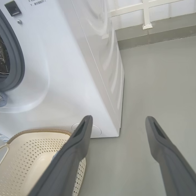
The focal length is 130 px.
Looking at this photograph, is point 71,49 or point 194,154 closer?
point 71,49

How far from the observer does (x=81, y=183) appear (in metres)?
0.446

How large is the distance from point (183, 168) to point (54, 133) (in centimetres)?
47.4

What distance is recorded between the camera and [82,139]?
0.284 ft

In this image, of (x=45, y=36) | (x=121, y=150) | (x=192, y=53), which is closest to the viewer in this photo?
(x=45, y=36)

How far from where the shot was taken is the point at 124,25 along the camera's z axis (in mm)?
1082

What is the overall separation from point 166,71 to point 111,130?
1.502 feet

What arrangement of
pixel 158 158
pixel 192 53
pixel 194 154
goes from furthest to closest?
pixel 192 53
pixel 194 154
pixel 158 158

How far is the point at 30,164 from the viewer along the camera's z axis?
562 mm

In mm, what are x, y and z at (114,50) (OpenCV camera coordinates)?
(71, -200, 561)

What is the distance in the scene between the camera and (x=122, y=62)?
0.887 metres

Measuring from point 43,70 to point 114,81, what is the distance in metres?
0.254

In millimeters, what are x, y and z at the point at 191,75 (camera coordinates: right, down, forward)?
(449, -109, 603)

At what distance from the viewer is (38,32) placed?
0.270m

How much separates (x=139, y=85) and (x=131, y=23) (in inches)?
25.80

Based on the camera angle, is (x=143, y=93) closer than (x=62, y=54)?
No

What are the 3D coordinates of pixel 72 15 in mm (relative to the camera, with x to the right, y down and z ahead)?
(-46, -153, 256)

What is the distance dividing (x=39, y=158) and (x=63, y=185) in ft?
1.980

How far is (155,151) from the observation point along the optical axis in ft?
0.268

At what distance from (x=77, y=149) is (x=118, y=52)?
2.041 ft

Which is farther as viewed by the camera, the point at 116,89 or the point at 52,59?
the point at 116,89

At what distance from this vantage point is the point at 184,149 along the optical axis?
395mm

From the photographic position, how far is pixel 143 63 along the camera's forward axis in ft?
2.659
